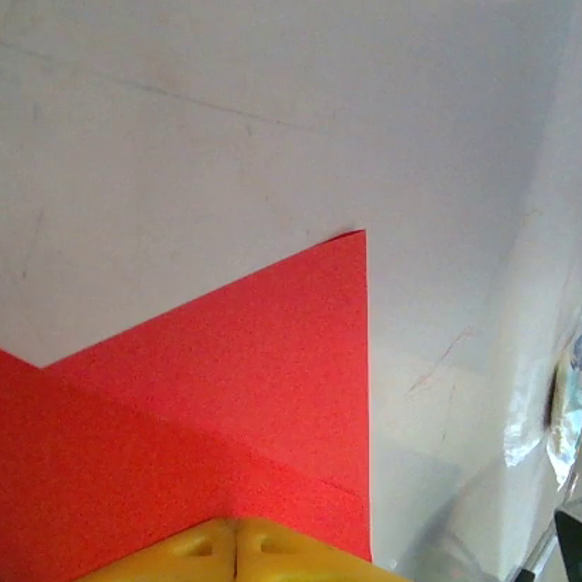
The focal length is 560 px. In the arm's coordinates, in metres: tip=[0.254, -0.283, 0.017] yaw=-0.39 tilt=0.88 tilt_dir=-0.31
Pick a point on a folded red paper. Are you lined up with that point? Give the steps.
Folded red paper: pixel (198, 412)
Spot straight below the gripper: (220, 538)
Gap right in the picture ≈ -0.005 m
Gap up in the picture ≈ 0.027 m
Picture right, in the arm's axes = (cos(yaw), sin(yaw)) = (cos(-0.39), sin(-0.39)) = (0.925, -0.380)
Picture up, in the arm's axes = (-sin(yaw), cos(yaw)) = (0.380, 0.925)
Move = gap right × picture right + gap up × picture up = -0.005 × (0.925, -0.380) + 0.027 × (0.380, 0.925) = (0.006, 0.027) m
Target = tip + move = (0.254, -0.283) + (0.006, 0.027) = (0.260, -0.256) m
Distance to move = √(0.006² + 0.027²) = 0.028 m
Lined up (within 0.02 m)? 0.028 ≥ 0.02, so no
